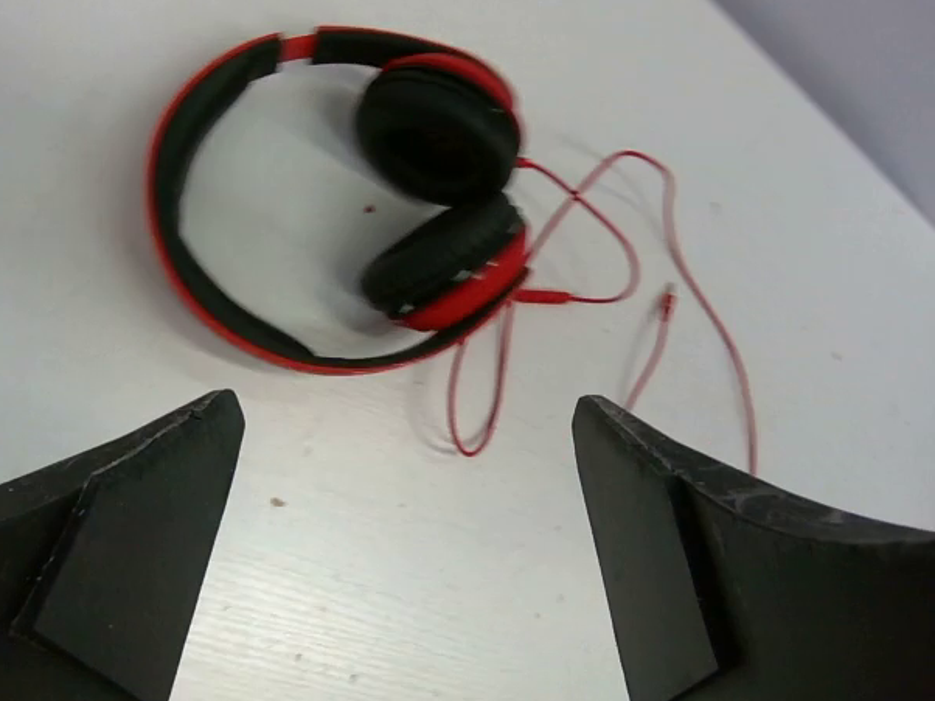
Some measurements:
Rejecting the object shown higher in the frame, which of the ear cup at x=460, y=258 or the headphones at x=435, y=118 would be chosen?
the ear cup
Would the ear cup have a smaller row number than the headphones in an image array where row 0 is the top?
no
